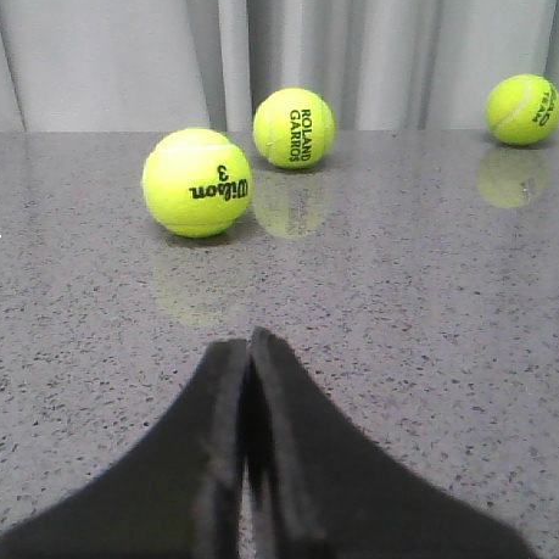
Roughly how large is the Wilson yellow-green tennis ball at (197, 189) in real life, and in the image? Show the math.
Real span ≈ 6.6 cm
Edges: (197, 128), (197, 236)
Span in pixels = 236 - 128 = 108 px
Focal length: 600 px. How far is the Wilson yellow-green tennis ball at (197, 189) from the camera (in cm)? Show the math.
Distance = focal length × real span / span in pixels = 600 × 6.6 / 108 = 36.7 cm
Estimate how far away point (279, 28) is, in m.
0.612
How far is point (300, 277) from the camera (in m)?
0.333
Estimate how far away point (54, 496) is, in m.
0.195
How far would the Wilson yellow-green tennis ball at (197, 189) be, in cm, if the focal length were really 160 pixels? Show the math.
Distance = focal length × real span / span in pixels = 160 × 6.6 / 108 = 9.8 cm
